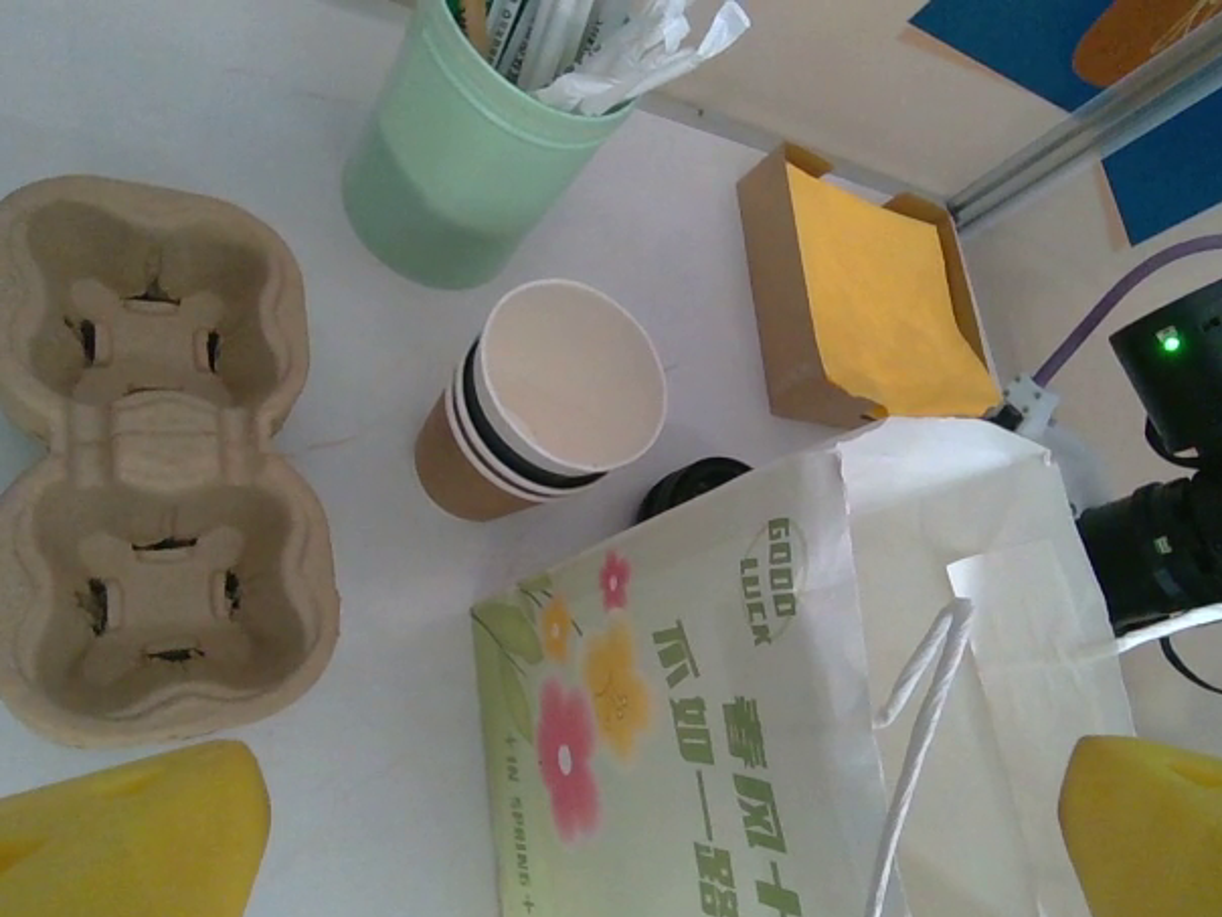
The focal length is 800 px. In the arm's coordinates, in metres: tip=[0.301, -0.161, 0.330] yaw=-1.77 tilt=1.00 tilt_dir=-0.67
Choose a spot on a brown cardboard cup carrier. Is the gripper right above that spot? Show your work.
Brown cardboard cup carrier: at (168, 596)
Where the gripper would land: (237, 809)
Error right in the picture ≈ -0.044 m
Error up in the picture ≈ 0.077 m
Picture right, in the arm's axes = (cos(yaw), sin(yaw)) = (cos(-1.77), sin(-1.77)) = (-0.198, -0.980)
Picture up, in the arm's axes = (-sin(yaw), cos(yaw)) = (0.980, -0.198)
Move = error right * picture right + error up * picture up = -0.044 * (-0.198, -0.980) + 0.077 * (0.980, -0.198) = (0.084, 0.028) m
Target = tip + move = (0.301, -0.161) + (0.084, 0.028) = (0.385, -0.133) m
Length of the move = sqrt(0.084^2 + 0.028^2) = 0.089 m
Lined up (within 0.02 m)? 0.089 >= 0.02, so no
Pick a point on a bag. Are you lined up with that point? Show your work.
Bag: at (684, 683)
Where the gripper would land: (237, 809)
Error right in the picture ≈ 0.094 m
Error up in the picture ≈ 0.035 m
Picture right, in the arm's axes = (cos(yaw), sin(yaw)) = (cos(-1.77), sin(-1.77)) = (-0.198, -0.980)
Picture up, in the arm's axes = (-sin(yaw), cos(yaw)) = (0.980, -0.198)
Move = error right * picture right + error up * picture up = 0.094 * (-0.198, -0.980) + 0.035 * (0.980, -0.198) = (0.016, -0.099) m
Target = tip + move = (0.301, -0.161) + (0.016, -0.099) = (0.317, -0.260) m
Length of the move = sqrt(0.016^2 + (-0.099)^2) = 0.100 m
Lined up (within 0.02 m)? 0.100 >= 0.02, so no
